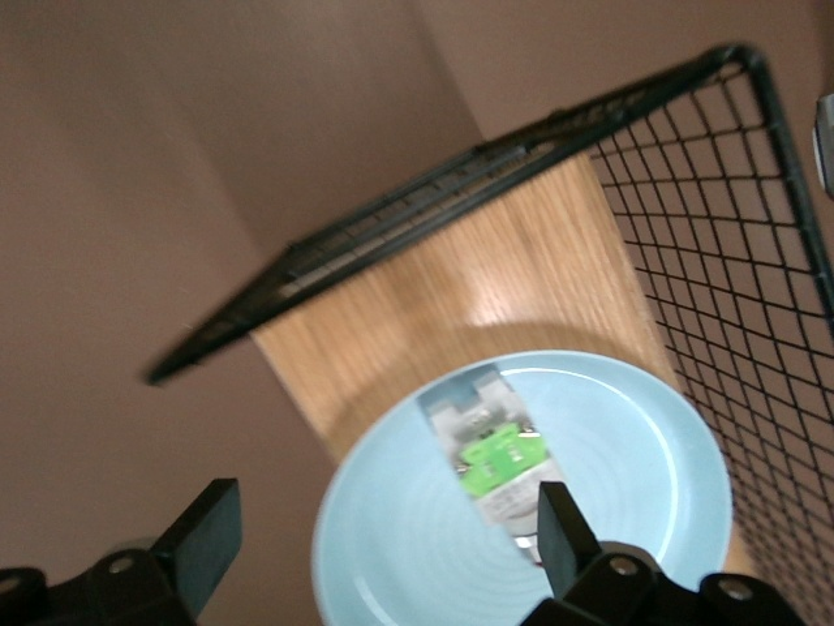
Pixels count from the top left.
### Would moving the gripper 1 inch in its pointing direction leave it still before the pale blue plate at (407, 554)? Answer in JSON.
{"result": true}

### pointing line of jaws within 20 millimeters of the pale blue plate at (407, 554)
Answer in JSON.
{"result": false}

